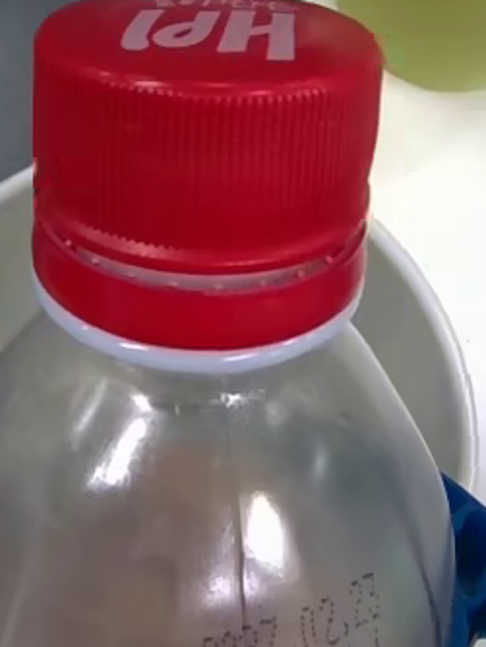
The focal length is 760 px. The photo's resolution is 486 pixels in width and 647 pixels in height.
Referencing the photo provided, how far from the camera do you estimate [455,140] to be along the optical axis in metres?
0.491

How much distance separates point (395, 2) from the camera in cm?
36.1

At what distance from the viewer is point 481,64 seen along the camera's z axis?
0.381m

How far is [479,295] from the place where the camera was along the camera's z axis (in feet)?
1.645

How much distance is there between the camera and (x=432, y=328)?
26.9cm

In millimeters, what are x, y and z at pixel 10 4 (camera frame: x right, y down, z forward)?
(-155, -212, 475)

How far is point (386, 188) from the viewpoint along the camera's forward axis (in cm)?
48.9

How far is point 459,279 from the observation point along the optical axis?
0.499m

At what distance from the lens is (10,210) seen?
0.258 m

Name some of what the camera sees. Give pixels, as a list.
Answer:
- plastic bottle [190, 510]
